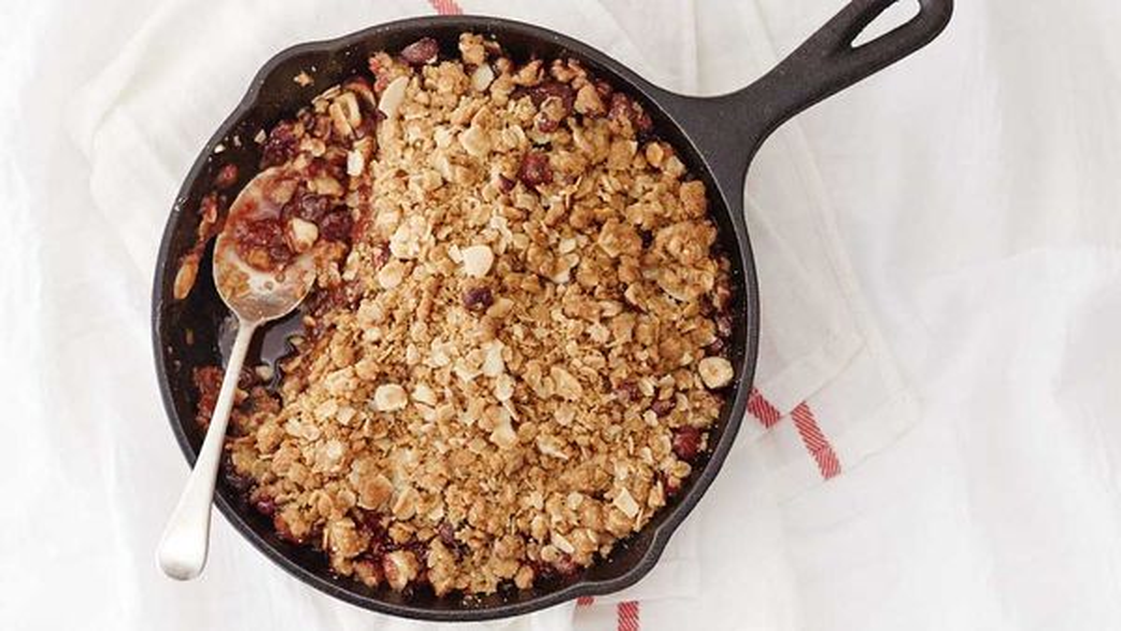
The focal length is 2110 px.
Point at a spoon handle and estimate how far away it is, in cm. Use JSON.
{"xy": [202, 480], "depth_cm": 91.9}
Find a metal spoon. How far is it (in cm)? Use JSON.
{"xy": [251, 314], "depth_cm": 96.0}
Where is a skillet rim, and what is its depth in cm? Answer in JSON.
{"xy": [740, 318], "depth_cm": 95.1}
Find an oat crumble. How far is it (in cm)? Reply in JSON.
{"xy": [477, 325], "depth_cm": 91.6}
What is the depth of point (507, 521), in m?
0.940
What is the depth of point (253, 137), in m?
0.964
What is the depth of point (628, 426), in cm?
93.8
